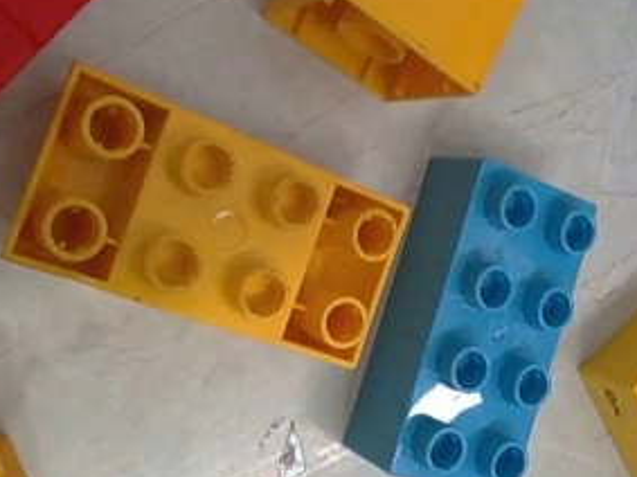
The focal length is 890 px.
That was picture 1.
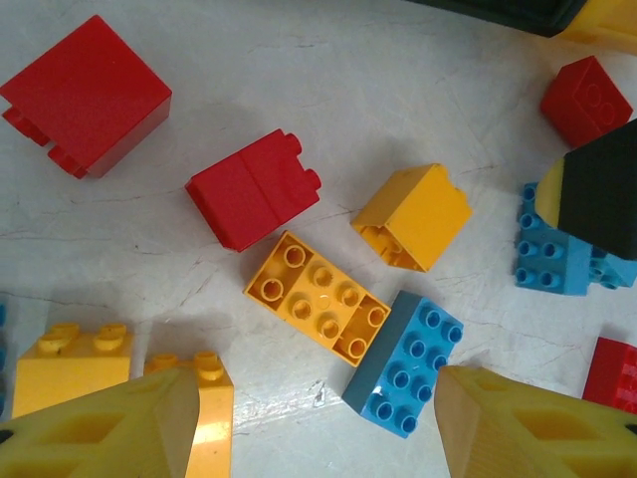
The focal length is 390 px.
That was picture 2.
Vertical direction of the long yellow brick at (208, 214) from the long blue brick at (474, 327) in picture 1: up
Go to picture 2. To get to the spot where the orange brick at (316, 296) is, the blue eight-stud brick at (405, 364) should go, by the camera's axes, 1.7 inches to the left, 1.4 inches up and 0.8 inches back.
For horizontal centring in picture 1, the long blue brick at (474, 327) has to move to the left.
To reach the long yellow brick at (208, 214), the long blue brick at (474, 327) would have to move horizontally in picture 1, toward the left.
